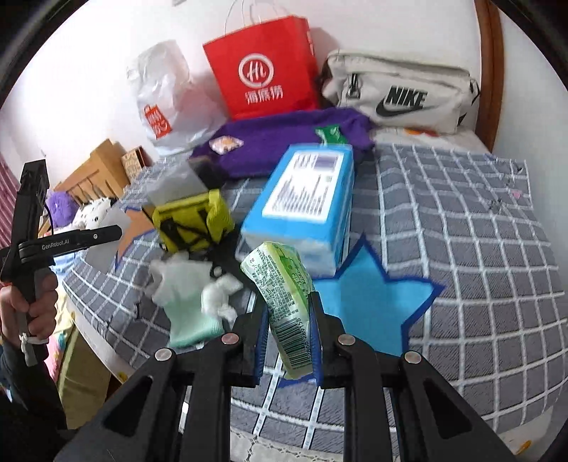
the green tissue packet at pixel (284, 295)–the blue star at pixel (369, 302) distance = 12 cm
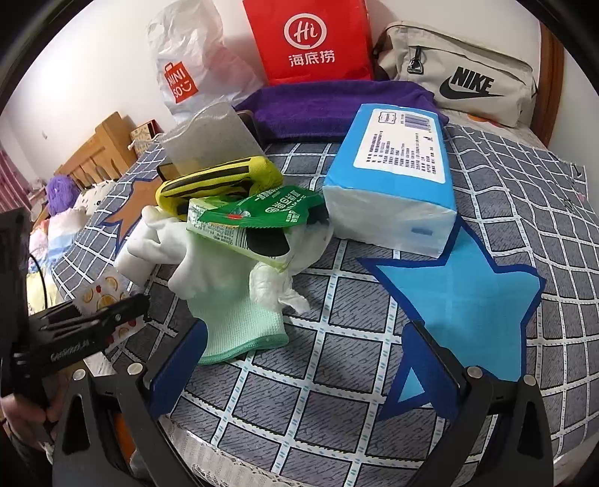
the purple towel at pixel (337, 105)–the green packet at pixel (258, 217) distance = 34 cm
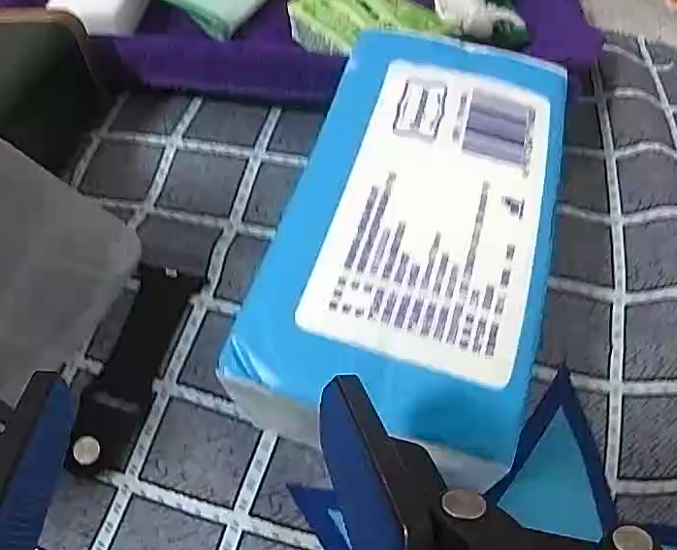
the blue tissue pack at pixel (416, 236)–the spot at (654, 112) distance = 19 cm
